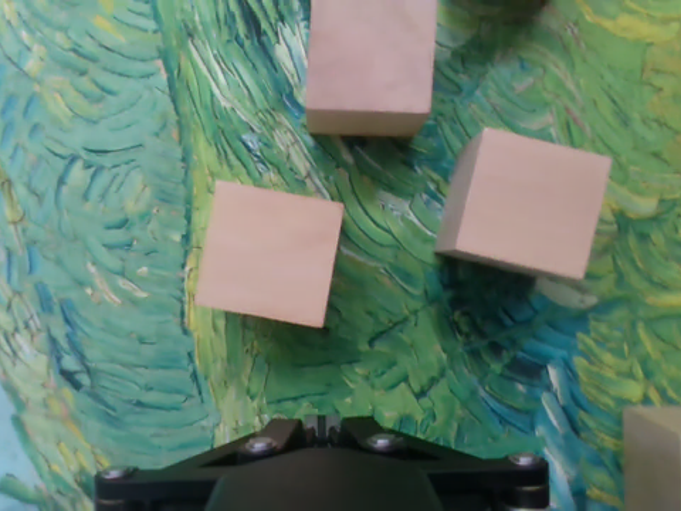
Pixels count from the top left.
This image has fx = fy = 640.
The range from the camera to the surface at [392, 236] is 351 millimetres.
Measured from the camera, the surface at [585, 442] is 355 millimetres away.
The camera sees the surface at [640, 200] at a depth of 357 millimetres.
The Euclidean distance from the surface at [134, 125] to the surface at [585, 442] measures 301 millimetres.
From where the picture was taken, the surface at [145, 459] is about 347 millimetres away.
Seen from the camera, the surface at [134, 125] lies at a depth of 348 millimetres.
The range from the camera to the surface at [512, 84] is 354 millimetres.
From the surface at [627, 400] to the surface at [145, 459] it is 265 millimetres.
